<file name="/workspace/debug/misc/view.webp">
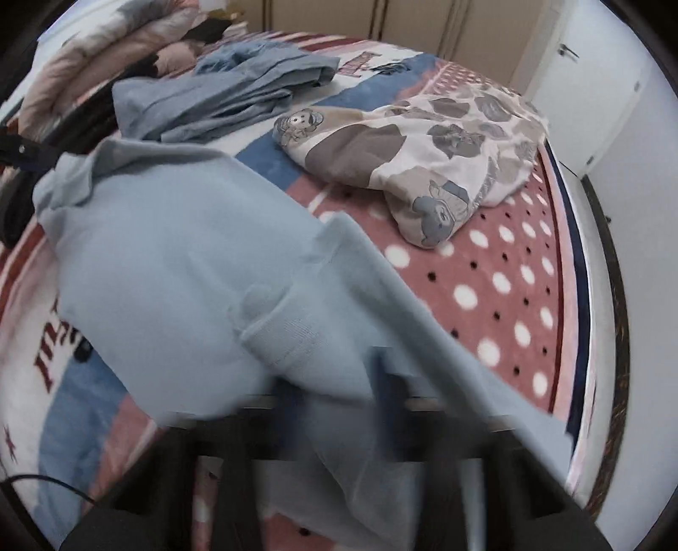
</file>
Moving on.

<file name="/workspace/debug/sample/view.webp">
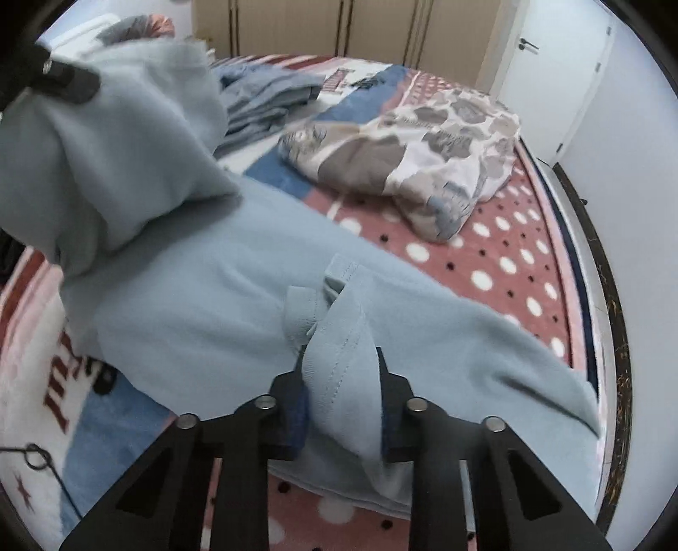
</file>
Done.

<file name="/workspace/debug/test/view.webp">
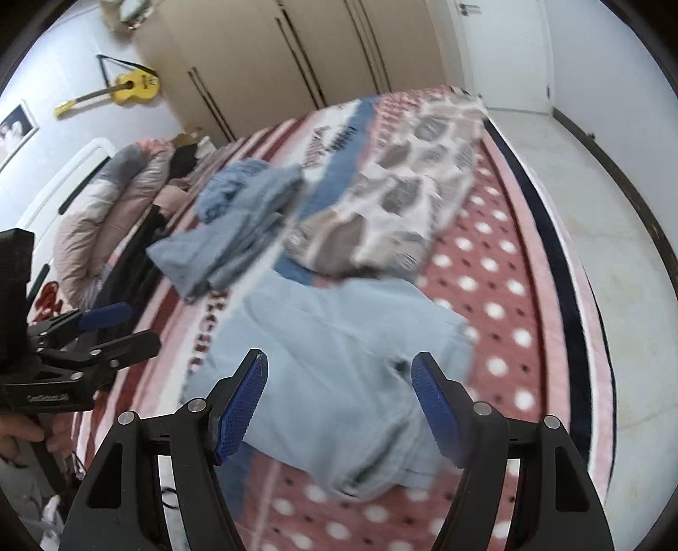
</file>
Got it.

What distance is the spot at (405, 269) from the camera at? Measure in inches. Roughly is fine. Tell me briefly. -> 11 in, roughly.
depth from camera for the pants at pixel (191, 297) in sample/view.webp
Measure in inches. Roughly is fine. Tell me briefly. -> The pants at pixel (191, 297) in sample/view.webp sits about 6 in away.
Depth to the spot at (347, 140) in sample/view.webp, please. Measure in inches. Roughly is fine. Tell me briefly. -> About 9 in.
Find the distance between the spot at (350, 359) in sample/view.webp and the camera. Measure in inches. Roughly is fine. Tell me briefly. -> I'd estimate 4 in.
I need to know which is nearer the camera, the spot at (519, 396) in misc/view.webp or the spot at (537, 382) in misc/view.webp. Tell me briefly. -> The spot at (519, 396) in misc/view.webp.
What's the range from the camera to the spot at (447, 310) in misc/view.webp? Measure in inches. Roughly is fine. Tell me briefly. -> Maybe 7 in.
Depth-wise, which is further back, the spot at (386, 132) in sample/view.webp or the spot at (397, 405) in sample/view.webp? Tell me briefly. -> The spot at (386, 132) in sample/view.webp is farther.
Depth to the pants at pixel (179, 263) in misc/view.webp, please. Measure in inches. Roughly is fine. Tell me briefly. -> Close to 6 in.
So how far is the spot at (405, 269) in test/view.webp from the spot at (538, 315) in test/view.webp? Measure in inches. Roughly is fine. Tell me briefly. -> Around 6 in, point to point.
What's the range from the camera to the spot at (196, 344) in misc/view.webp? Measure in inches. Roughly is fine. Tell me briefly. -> I'd say 5 in.
